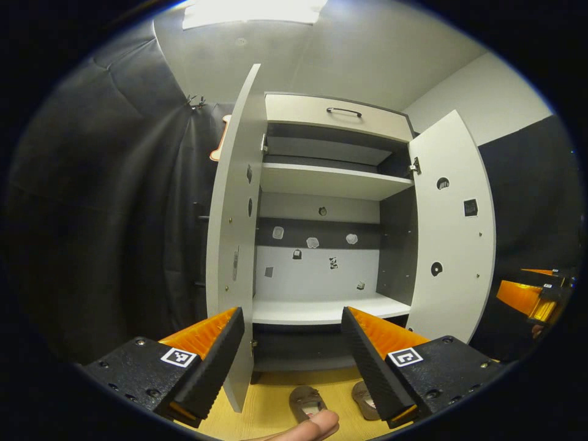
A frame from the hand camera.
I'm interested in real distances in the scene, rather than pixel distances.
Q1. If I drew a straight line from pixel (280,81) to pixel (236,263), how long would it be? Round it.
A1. 216 centimetres

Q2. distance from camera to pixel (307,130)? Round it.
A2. 58 centimetres

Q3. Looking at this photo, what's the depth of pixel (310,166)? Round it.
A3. 53 centimetres

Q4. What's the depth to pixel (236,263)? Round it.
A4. 27 centimetres

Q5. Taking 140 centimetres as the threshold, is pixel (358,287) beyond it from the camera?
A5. No

